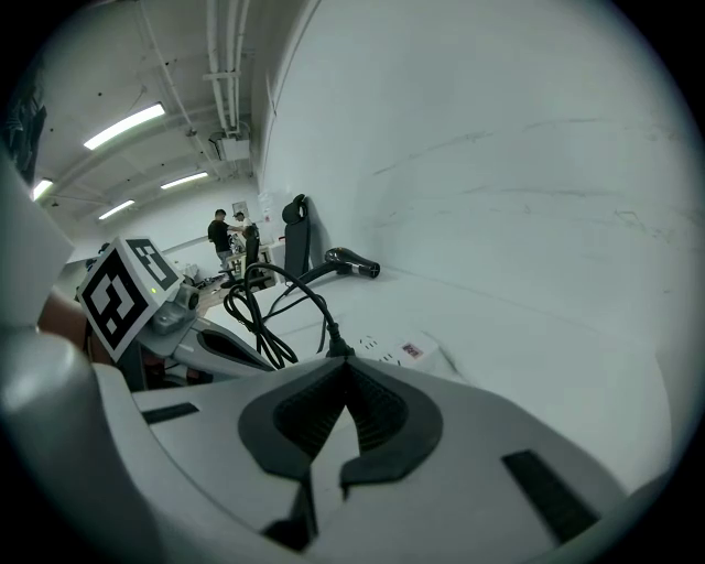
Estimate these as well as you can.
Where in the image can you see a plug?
[334, 348]
